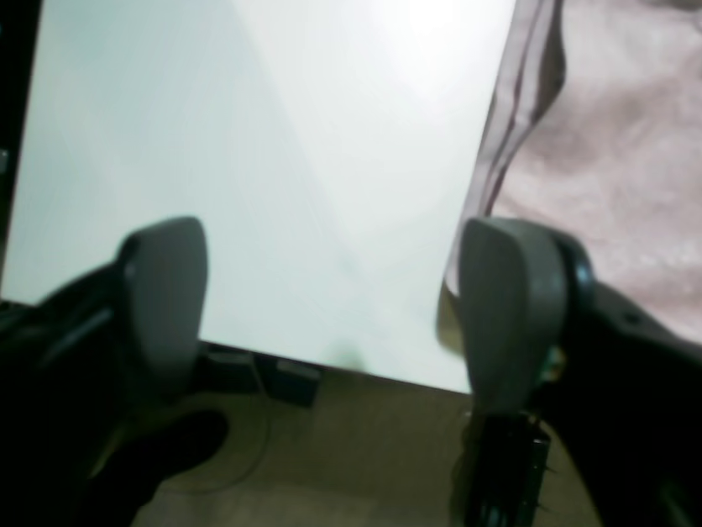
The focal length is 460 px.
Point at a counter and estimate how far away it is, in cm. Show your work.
Position in the image: (296, 135)
Endpoints: (25, 118), (470, 177)
Size in the image = sqrt((470 - 25)^2 + (177 - 118)^2) = 449 px
Actual size: about 18.3 cm
Distance from the camera = focal length * actual size / size in the image = 460 * 18.3 / 449 = 18.7 cm
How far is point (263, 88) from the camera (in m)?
0.184
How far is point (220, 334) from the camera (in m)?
0.193
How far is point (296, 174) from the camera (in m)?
0.187
